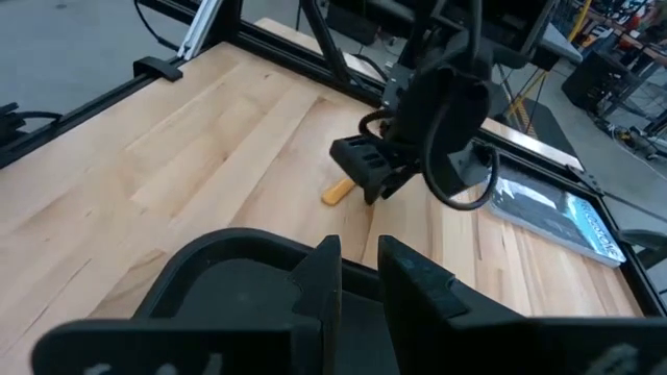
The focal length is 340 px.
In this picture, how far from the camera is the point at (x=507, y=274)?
412 millimetres from the camera.
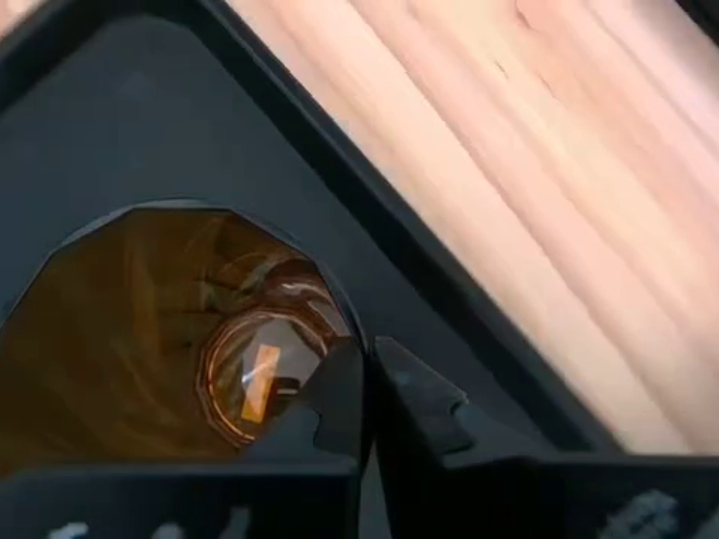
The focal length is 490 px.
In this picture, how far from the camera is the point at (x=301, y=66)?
268 millimetres from the camera.
